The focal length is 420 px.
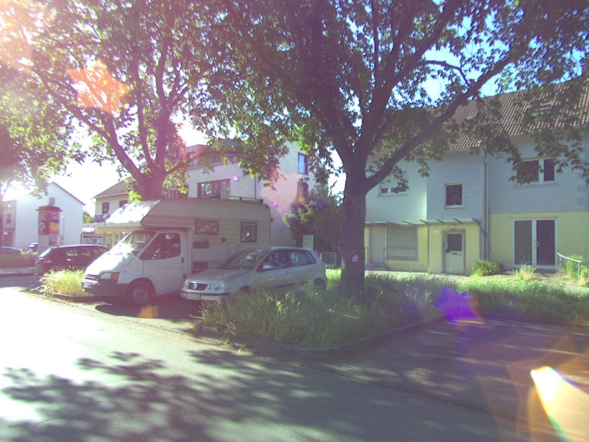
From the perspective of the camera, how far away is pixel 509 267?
64.4 feet

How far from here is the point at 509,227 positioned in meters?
19.7

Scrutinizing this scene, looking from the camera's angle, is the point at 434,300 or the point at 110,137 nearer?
the point at 434,300

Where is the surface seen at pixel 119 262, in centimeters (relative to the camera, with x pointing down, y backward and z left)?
(98, -1033, 418)

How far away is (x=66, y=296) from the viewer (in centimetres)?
1173

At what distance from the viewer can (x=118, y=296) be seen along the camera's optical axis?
1016 centimetres

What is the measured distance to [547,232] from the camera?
22784 millimetres

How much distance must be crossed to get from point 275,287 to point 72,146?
12749 mm

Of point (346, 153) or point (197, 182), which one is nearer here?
point (346, 153)

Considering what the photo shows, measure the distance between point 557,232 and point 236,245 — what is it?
62.4 ft

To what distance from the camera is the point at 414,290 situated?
33.6 ft

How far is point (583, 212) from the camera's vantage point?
1784cm

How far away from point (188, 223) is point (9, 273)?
16462 millimetres

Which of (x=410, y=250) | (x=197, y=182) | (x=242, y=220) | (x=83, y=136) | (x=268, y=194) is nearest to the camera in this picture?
(x=242, y=220)

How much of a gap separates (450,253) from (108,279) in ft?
53.7

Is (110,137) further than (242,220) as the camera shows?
Yes

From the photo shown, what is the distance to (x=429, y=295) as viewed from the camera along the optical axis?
877 cm

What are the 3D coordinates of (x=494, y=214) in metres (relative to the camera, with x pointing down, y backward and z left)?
(-0.34, -20.20, -9.75)

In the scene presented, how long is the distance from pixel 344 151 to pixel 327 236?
18.8 m

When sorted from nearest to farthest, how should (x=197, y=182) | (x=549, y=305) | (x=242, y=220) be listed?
1. (x=549, y=305)
2. (x=242, y=220)
3. (x=197, y=182)

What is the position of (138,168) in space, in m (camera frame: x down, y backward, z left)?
(-1.83, -15.42, 5.56)

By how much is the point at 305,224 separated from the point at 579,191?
1511 cm

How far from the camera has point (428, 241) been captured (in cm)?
2175
